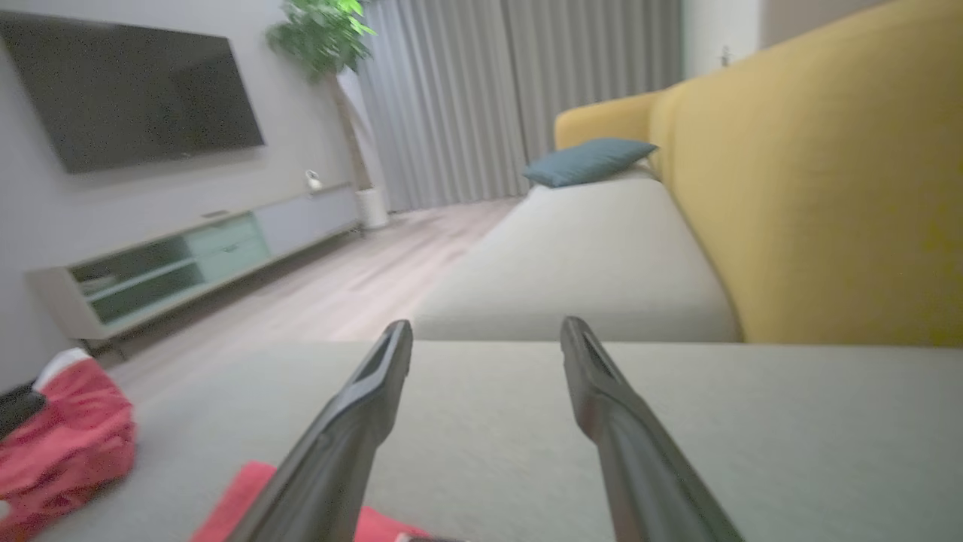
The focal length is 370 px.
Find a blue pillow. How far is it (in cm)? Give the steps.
Pixel: (587, 162)
Edge pixels: (533, 181), (647, 143)
Size in the image = √((647 - 533)² + (181 - 143)²) = 120 px
Real size ≈ 51.5 cm
Depth = focal length · real size / size in the image = 370 · 51.5 / 120 = 158.8 cm
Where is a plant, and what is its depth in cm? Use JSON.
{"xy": [322, 31], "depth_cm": 292.1}
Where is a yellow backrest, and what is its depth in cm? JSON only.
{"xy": [814, 155], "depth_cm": 38.6}
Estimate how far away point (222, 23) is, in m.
2.482
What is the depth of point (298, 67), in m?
3.093
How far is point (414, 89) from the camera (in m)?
3.704
